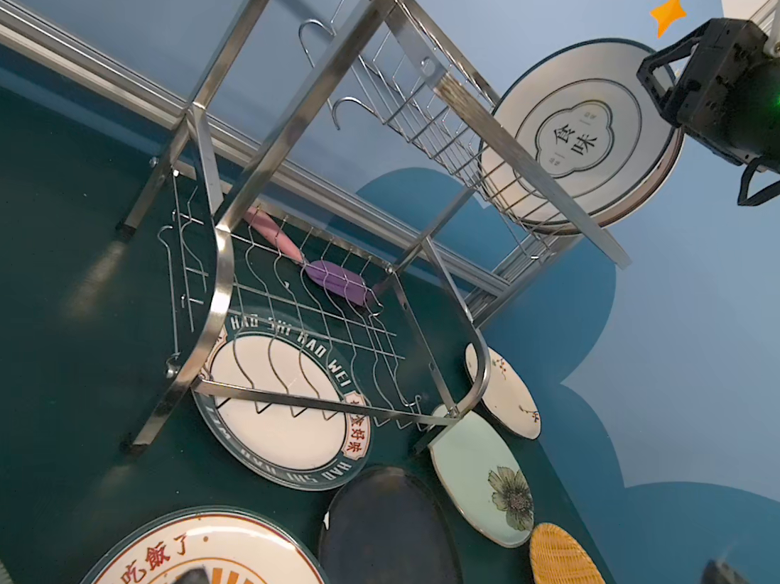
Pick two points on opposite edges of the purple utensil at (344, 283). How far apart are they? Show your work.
Physical size ≈ 10.7 cm
Edge pixels: (304, 264), (374, 298)
Size in pixels = √((374 - 304)² + (298 - 264)²) = 78 px
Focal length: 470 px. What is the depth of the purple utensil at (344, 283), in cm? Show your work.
Depth = focal length · physical size / size in pixels = 470 · 10.7 / 78 = 64.5 cm
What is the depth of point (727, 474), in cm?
77.6
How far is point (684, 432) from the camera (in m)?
0.822
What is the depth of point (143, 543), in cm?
30.5
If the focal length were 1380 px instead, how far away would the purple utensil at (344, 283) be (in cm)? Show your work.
Depth = focal length · physical size / size in pixels = 1380 · 10.7 / 78 = 189.3 cm
